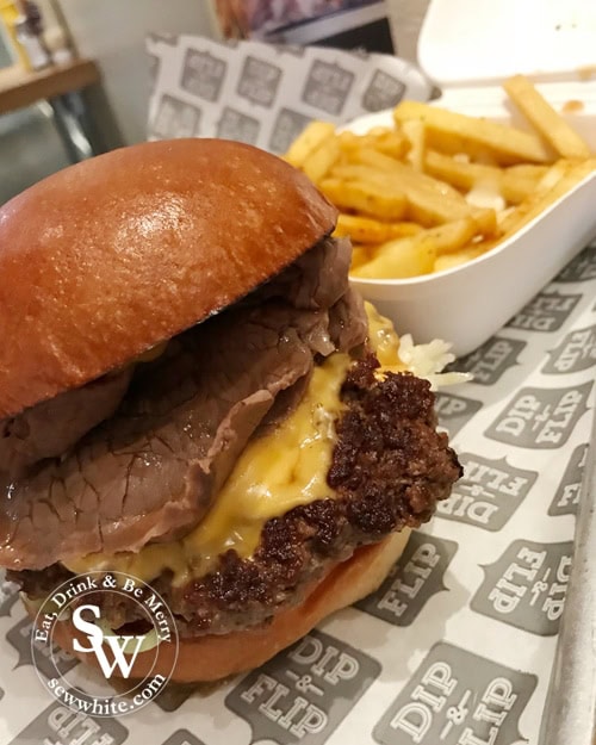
What's the range from the camera to the beef patty (inches)?
=> about 11.6 inches
